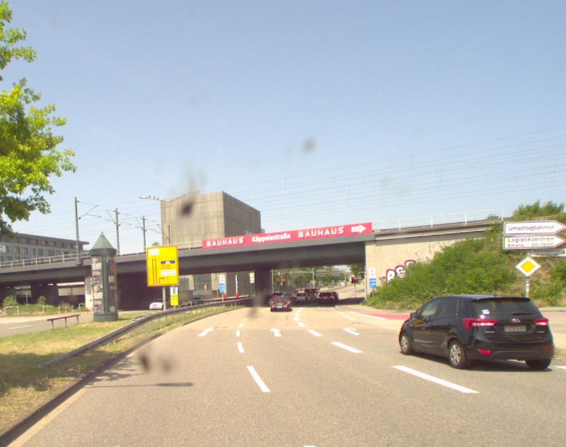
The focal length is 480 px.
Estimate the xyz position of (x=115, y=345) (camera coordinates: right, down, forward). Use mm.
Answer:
(-4928, 3497, 13337)

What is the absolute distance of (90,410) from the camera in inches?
235

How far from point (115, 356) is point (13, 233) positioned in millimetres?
3817

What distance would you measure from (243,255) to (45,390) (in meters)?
49.1

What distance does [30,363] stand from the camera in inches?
371

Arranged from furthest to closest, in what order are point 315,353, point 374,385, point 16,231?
point 315,353
point 16,231
point 374,385

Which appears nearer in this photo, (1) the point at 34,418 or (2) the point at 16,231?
(1) the point at 34,418

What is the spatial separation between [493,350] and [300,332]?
12.1 m

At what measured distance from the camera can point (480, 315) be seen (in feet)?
35.3

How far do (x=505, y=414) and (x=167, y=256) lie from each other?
104ft

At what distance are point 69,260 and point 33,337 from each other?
50.5m

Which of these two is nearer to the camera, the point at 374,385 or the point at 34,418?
the point at 34,418

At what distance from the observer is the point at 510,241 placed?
15399mm

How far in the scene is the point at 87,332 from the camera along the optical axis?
19.1 metres

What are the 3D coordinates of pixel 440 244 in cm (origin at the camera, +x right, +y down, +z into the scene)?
(1310, 216, 4797)

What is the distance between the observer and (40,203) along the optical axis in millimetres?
8079

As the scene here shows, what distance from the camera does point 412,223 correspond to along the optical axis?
1913 inches

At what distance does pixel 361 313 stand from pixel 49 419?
3394 cm

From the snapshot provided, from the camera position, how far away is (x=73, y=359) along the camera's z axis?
10.1 metres

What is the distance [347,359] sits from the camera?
484 inches

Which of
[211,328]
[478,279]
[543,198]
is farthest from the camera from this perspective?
[543,198]

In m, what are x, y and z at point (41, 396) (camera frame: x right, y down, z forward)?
(-3.42, 2.40, 6.08)
